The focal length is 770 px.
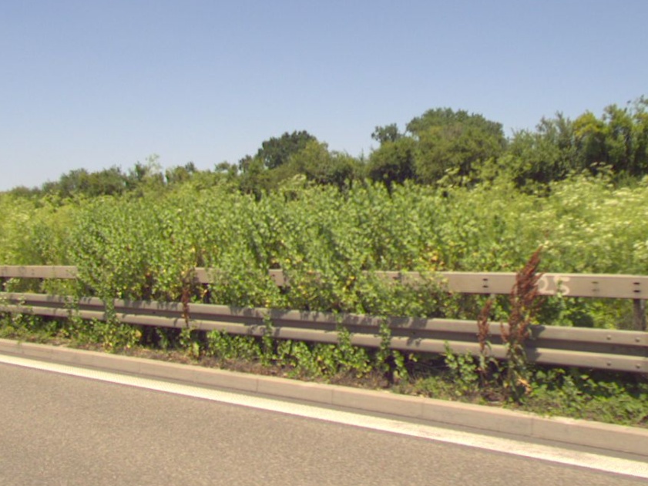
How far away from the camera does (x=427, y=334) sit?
23.5 ft

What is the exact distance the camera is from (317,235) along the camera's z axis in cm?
809

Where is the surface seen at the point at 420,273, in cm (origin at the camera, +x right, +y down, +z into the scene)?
(92, 29, 732)

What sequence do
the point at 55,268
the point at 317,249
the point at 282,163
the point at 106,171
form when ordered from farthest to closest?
the point at 106,171 → the point at 282,163 → the point at 55,268 → the point at 317,249

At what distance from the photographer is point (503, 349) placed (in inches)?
258

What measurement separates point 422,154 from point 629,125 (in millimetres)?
11301

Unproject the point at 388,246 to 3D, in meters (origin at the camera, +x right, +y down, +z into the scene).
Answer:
(0.65, 0.03, 7.79)

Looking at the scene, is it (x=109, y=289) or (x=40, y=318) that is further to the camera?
(x=40, y=318)

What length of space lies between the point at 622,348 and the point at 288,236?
396 centimetres

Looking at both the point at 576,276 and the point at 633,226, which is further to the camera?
the point at 633,226

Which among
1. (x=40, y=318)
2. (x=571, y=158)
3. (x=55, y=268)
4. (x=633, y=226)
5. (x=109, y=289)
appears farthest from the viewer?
(x=571, y=158)

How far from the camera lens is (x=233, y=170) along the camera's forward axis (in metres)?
50.0

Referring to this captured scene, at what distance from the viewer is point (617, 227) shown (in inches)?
286

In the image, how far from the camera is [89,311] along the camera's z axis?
34.8 ft

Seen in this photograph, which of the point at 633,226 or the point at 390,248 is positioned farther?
the point at 390,248

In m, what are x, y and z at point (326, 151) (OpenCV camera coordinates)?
(0.15, -5.05, 43.58)

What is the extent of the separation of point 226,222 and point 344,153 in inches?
1364

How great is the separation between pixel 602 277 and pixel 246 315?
13.0 ft

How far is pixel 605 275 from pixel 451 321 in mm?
1389

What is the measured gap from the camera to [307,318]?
7988mm

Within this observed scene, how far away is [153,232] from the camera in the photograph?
32.7 feet

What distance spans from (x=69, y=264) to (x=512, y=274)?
7292 millimetres

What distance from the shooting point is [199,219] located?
31.5ft
